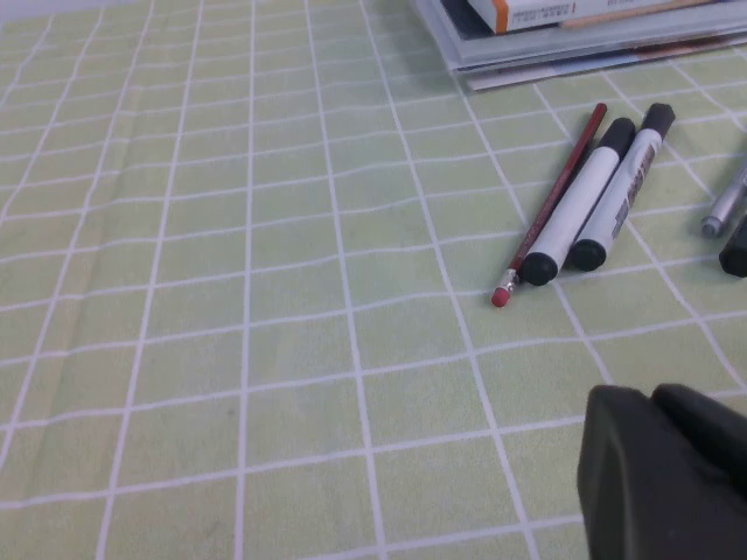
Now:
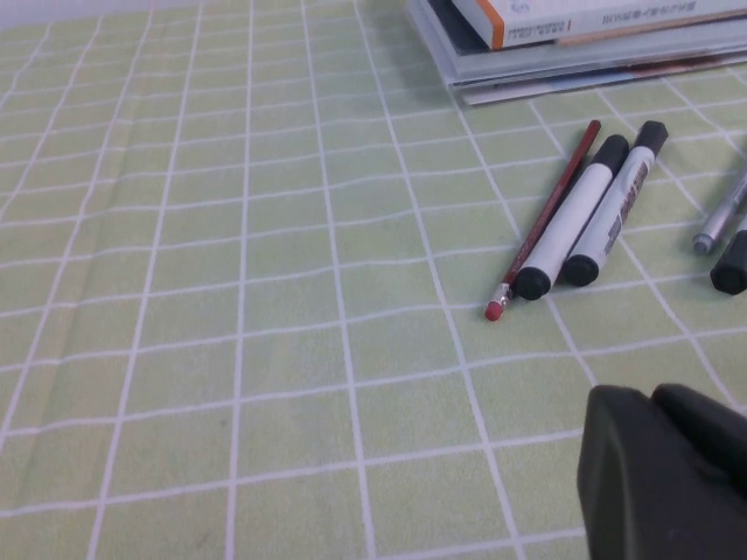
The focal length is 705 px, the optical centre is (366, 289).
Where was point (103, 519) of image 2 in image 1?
[113, 509]
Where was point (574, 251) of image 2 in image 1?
[581, 236]
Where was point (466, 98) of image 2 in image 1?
[470, 83]
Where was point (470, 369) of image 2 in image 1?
[478, 355]
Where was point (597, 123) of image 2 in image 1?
[603, 106]
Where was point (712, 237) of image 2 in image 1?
[720, 219]
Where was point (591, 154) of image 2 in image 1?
[597, 138]
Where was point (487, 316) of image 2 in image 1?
[493, 302]
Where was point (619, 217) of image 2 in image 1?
[626, 201]
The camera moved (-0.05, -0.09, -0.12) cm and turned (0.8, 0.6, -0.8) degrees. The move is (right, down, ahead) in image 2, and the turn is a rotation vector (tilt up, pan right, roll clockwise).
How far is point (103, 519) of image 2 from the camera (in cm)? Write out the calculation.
Match in image 1: (113, 509)
Lens distortion: small
Without the rotation = (113, 509) rotated by (-0.8, -0.6, 0.8) degrees = (100, 517)
Shift in x = 100 - 103 = -3 px, too small to triangulate
Depth ≈ 25.7 cm
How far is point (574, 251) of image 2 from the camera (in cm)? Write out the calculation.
Match in image 1: (581, 236)
Lens distortion: small
Without the rotation = (581, 236) rotated by (-0.8, -0.6, 0.8) degrees = (573, 249)
Shift in y = 249 - 251 = -2 px, too small to triangulate
Depth ≈ 33.1 cm
